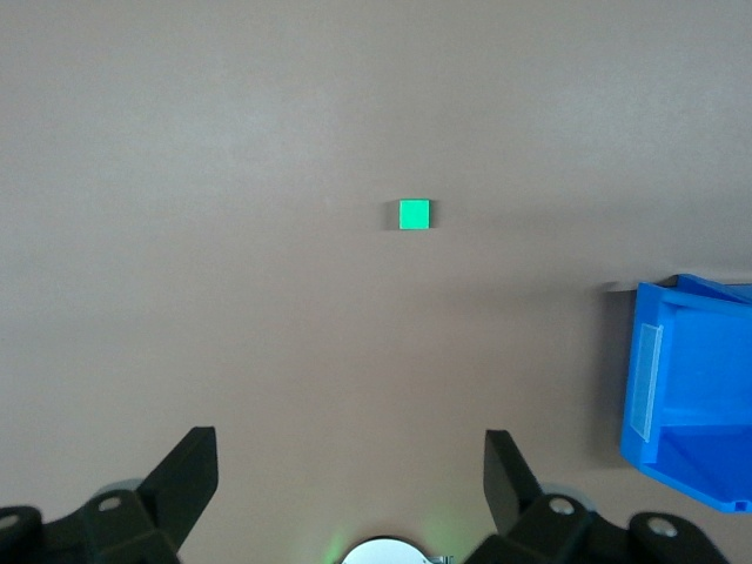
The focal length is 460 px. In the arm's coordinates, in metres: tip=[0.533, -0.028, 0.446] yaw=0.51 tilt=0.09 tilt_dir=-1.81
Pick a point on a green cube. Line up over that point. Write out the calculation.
Green cube: at (414, 210)
Going straight down, the gripper lands at: (392, 283)
Error right in the image ~ 0.028 m
Error up in the image ~ 0.092 m
Image right, in the arm's axes = (cos(yaw), sin(yaw)) = (cos(0.51), sin(0.51)) = (0.873, 0.488)
Image up, in the arm's axes = (-sin(yaw), cos(yaw)) = (-0.488, 0.873)
Move = error right * image right + error up * image up = 0.028 * (0.873, 0.488) + 0.092 * (-0.488, 0.873) = (-0.020, 0.094) m
Target = tip + move = (0.533, -0.028) + (-0.020, 0.094) = (0.513, 0.066) m
Distance to move = sqrt((-0.020)**2 + 0.094**2) = 0.096 m
Lined up already (within 0.02 m)? 0.096 >= 0.02, so no
